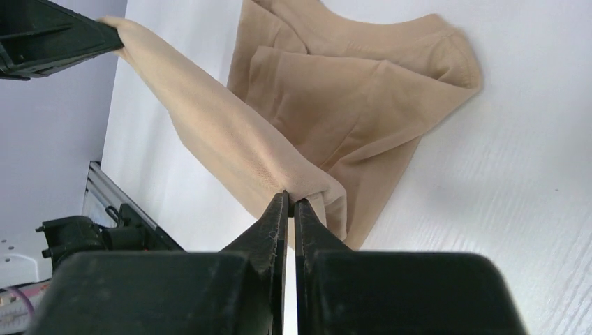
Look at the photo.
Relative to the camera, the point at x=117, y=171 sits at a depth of 64.5 centimetres.
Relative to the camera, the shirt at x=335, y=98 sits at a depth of 30.9 centimetres.
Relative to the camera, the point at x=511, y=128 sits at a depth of 22.6 centimetres.
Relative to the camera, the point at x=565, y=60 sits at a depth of 20.8 centimetres.
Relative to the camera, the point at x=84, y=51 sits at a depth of 25.7 centimetres.
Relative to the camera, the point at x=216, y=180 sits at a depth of 43.7 centimetres.
